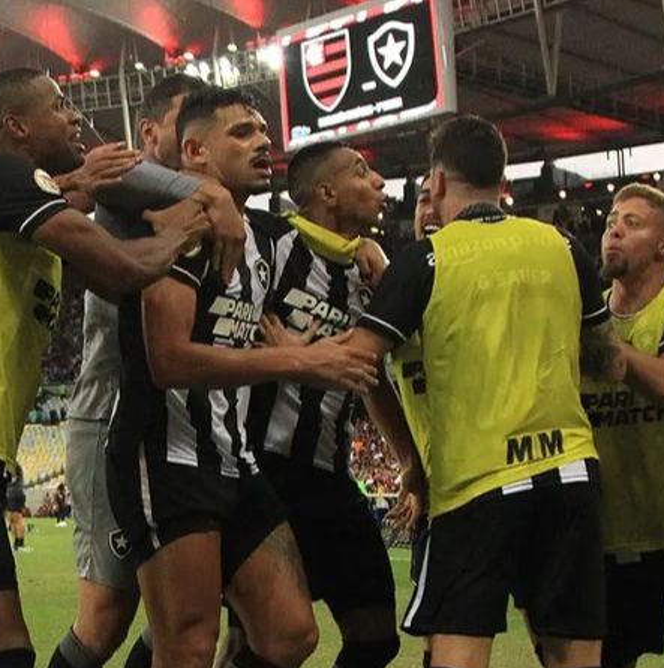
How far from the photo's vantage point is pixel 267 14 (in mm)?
43994

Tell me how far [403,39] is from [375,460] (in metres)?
9.24

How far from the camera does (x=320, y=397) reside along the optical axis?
4606 millimetres

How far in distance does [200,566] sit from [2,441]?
62cm

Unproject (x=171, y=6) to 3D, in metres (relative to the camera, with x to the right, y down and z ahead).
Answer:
(-5.16, -10.53, 45.85)

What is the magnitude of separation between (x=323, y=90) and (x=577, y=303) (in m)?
30.0

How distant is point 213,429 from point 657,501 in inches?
55.7

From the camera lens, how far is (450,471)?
377 centimetres

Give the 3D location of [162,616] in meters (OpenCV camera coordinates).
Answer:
(-0.45, 0.75, 3.74)

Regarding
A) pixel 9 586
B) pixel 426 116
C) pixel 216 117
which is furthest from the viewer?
pixel 426 116

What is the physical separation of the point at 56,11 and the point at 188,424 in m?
45.6

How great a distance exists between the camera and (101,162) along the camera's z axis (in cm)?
382

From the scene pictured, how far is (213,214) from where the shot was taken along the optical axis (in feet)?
12.2

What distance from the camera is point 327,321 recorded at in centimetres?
456

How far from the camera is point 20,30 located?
4758 centimetres

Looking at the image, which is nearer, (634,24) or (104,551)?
(104,551)

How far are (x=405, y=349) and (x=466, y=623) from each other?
0.79 metres

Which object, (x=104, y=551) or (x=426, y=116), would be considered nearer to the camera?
(x=104, y=551)

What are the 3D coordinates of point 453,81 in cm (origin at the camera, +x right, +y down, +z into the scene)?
(256, -535, 3046)

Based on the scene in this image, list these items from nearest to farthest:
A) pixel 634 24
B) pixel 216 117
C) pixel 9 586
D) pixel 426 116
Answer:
pixel 9 586 → pixel 216 117 → pixel 426 116 → pixel 634 24

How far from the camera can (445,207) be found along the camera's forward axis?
13.2 ft

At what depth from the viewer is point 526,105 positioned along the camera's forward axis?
4229cm
